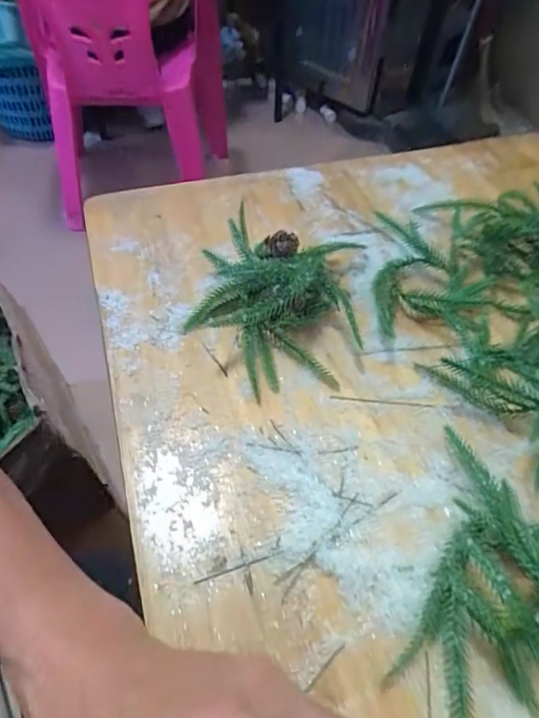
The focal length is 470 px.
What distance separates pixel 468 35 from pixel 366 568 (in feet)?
7.214

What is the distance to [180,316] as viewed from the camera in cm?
37.5

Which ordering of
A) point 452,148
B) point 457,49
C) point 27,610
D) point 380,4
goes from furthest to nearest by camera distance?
1. point 457,49
2. point 380,4
3. point 452,148
4. point 27,610

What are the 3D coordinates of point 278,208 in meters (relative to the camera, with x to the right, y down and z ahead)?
(0.008, -0.147, 0.458)

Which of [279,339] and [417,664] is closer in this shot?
[417,664]

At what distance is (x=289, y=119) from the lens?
192.4 centimetres

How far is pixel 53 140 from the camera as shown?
1820 mm

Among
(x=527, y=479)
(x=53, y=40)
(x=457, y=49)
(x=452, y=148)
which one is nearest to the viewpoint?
(x=527, y=479)

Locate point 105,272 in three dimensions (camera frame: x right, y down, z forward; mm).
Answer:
(-140, -74, 403)

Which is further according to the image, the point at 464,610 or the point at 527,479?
the point at 527,479

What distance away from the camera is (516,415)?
32.5cm

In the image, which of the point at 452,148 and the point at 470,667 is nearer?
the point at 470,667

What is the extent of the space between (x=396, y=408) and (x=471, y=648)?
0.147m

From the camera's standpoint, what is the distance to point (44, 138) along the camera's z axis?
1.842 meters

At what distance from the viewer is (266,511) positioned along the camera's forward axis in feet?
0.942

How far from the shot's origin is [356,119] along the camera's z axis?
1988 mm

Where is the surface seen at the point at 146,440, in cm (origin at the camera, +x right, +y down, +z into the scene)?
(-8.2, 5.4, 31.4)

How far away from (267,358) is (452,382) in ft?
0.449

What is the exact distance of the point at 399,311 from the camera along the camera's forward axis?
386 millimetres

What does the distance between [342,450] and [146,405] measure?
138mm

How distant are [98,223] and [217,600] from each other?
33.8 cm

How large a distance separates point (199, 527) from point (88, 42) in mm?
1334

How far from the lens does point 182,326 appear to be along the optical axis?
0.369m
